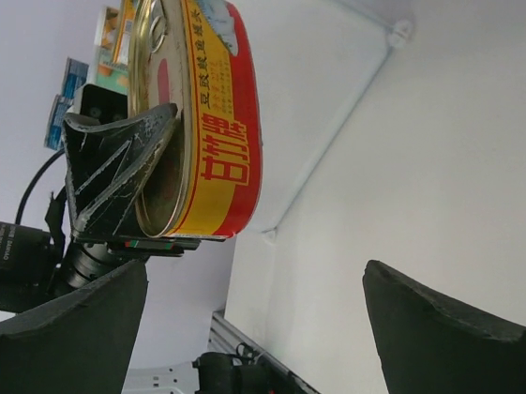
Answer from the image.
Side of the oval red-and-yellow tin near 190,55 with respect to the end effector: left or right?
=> Left
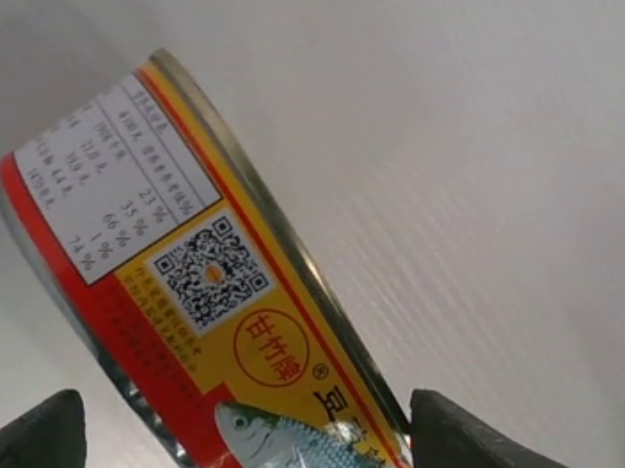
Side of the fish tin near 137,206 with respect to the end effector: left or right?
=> Left
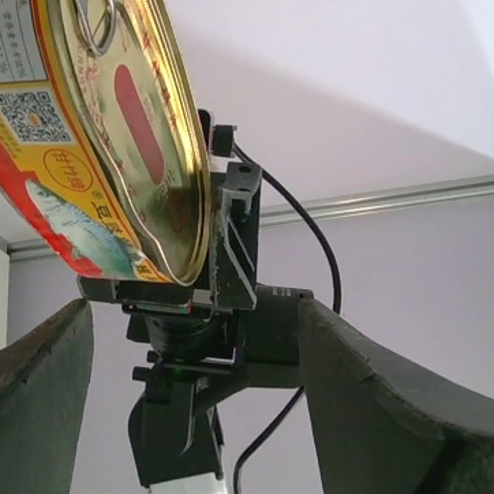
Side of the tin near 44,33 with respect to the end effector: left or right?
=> Left
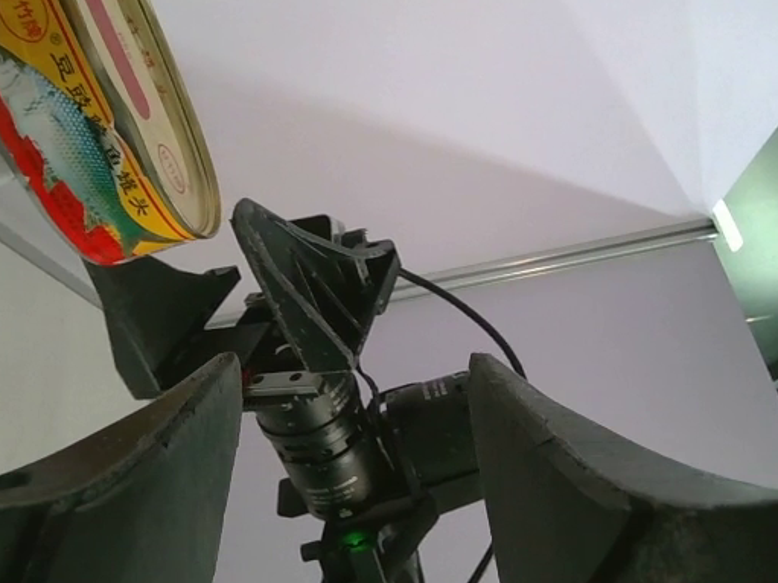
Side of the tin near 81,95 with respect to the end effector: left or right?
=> Left
